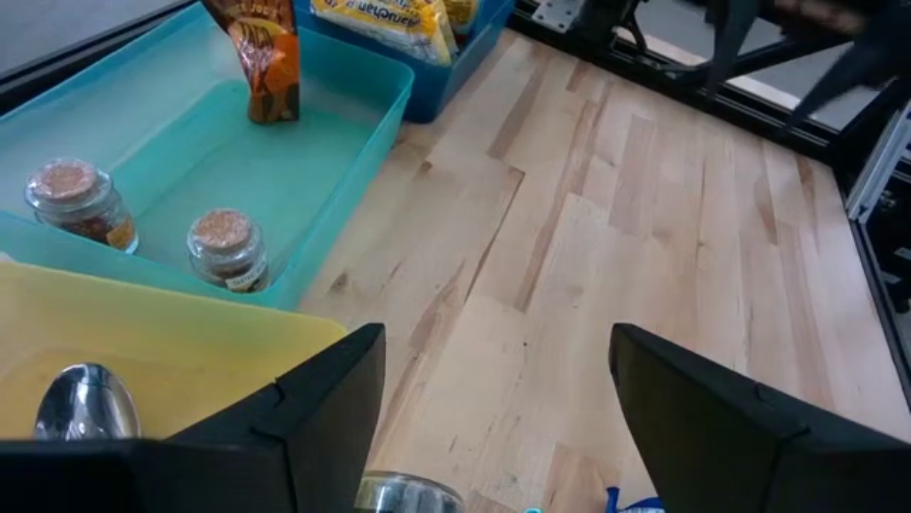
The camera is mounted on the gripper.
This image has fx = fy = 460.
- Would cropping away the left half of the photo leave the orange packet @ <254, 20> in it?
- no
- If the left side of the image is trimmed away right up to the gripper, is the orange packet @ <254, 20> removed?
- yes
